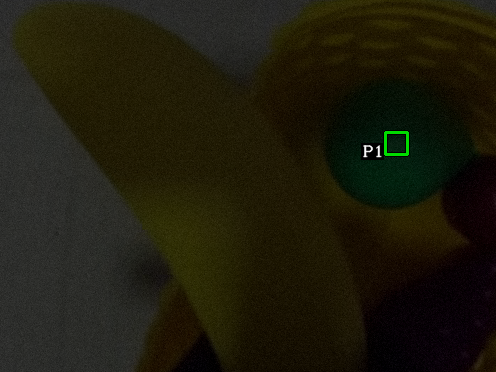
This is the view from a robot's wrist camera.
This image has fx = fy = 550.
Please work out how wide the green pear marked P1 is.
6.6 cm
